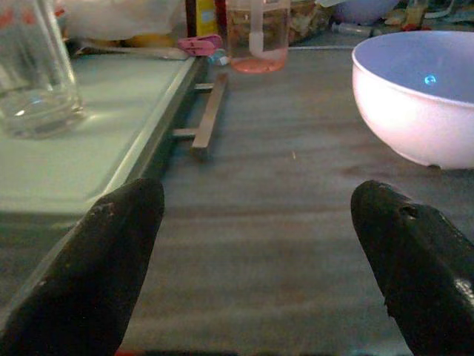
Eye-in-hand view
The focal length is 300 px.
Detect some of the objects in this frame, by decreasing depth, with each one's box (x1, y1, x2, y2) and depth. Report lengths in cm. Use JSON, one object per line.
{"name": "white plastic bag", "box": [61, 0, 184, 40], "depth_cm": 34.4}
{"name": "pink plastic clip", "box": [178, 35, 222, 56], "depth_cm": 33.6}
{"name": "clear drinking glass", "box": [226, 0, 290, 73], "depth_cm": 32.7}
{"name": "light green tray", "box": [0, 55, 195, 215], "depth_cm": 26.4}
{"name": "clear drinking glass", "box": [0, 0, 84, 139], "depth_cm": 20.3}
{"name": "white bowl", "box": [353, 31, 474, 168], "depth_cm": 17.8}

